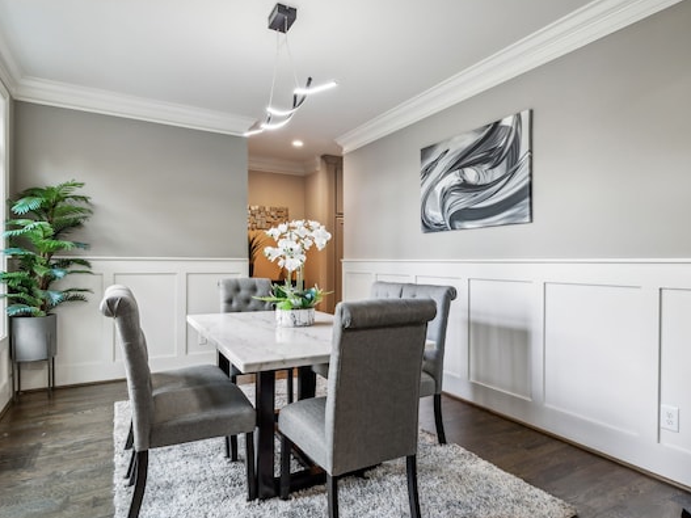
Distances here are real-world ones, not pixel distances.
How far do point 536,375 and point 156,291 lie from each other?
3.29 metres

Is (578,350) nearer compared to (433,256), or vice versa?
(578,350)

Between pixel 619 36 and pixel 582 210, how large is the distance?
0.96 meters

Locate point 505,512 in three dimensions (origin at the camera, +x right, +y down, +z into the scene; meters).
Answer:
(0.69, 1.08, 1.82)

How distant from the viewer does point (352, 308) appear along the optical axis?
4.67ft

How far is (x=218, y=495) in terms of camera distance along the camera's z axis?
1969 mm

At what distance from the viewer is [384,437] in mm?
1623

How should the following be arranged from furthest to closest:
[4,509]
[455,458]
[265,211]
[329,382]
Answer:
1. [265,211]
2. [455,458]
3. [4,509]
4. [329,382]

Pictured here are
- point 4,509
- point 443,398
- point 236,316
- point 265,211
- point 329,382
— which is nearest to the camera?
point 329,382

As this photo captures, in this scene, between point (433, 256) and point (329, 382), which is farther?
point (433, 256)

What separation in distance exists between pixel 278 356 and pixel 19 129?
11.0 feet

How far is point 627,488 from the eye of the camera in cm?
204

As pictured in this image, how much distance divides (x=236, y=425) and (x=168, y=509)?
46 centimetres

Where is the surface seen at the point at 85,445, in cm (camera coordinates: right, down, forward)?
(-150, 108, 254)

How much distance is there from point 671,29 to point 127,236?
4.13 m

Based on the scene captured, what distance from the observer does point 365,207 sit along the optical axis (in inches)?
182

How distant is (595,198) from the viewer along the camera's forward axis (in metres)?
2.45

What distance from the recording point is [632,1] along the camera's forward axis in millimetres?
2219

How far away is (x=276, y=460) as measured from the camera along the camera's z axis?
235cm

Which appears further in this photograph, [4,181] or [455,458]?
[4,181]

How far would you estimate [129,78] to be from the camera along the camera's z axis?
3418 millimetres

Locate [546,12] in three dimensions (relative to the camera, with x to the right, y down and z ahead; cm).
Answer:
(114, -140, 242)

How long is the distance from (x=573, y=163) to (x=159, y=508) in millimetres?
2813
